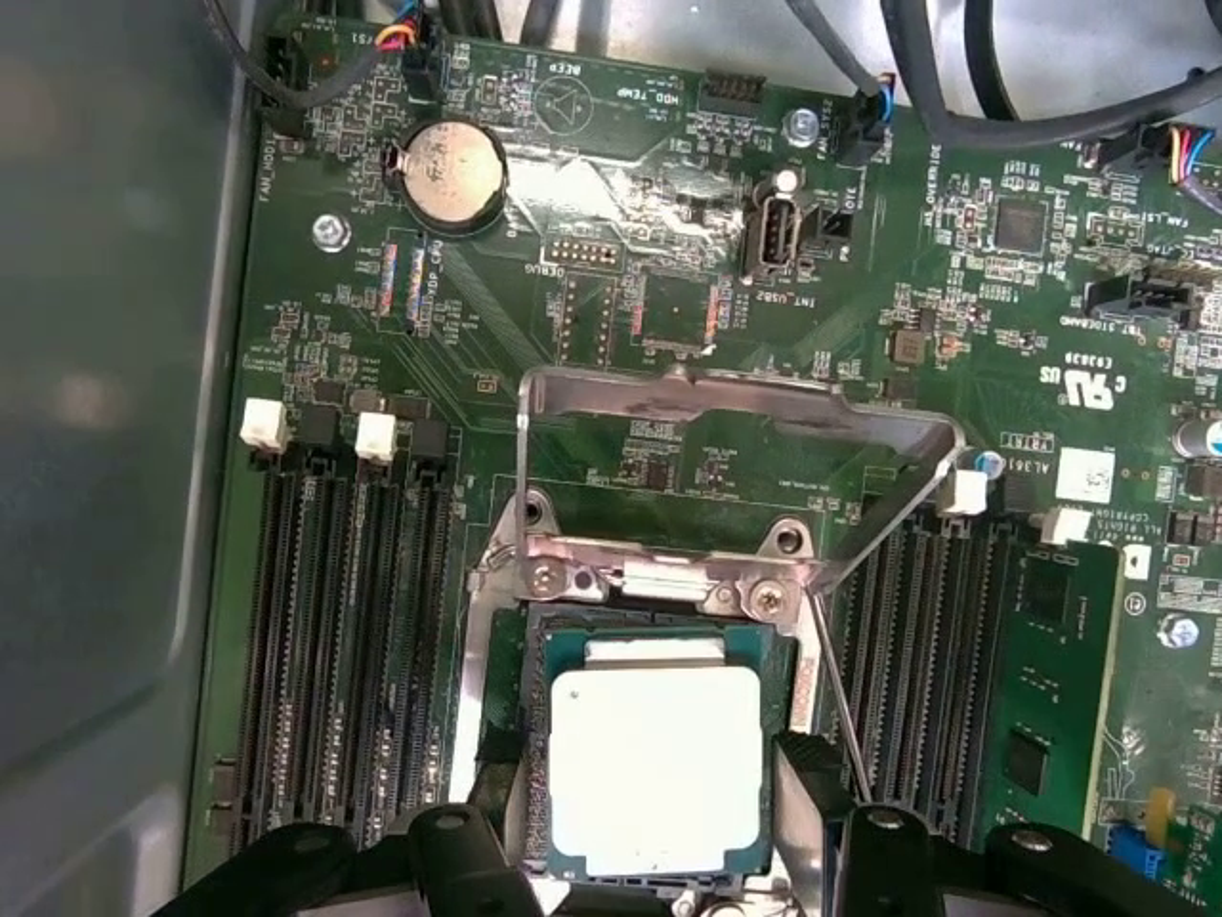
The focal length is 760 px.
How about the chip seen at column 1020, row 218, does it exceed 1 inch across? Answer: No
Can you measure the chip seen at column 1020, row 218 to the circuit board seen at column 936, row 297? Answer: About 1.0 inches.
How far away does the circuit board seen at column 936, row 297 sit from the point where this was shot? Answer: It's roughly 6.5 inches from the lens.
